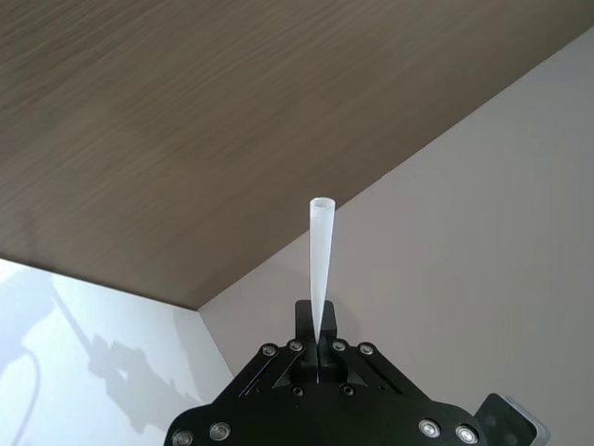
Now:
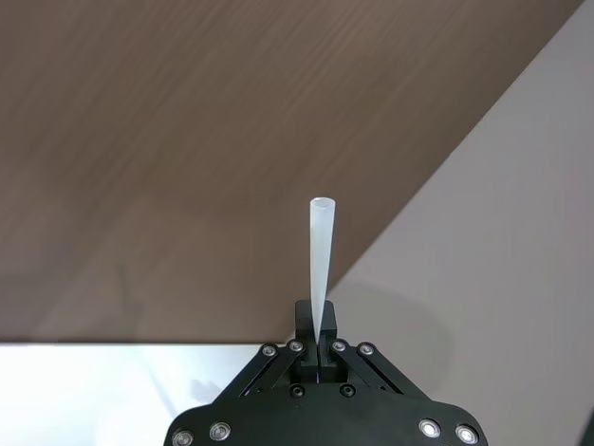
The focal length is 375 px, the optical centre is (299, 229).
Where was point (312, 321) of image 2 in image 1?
on the gripper
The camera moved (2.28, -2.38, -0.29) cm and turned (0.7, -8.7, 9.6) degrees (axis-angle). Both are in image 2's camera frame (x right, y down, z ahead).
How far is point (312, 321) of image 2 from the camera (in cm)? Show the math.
In image 1: it moves with the camera, so can't triangulate
Depth: about 16.3 cm
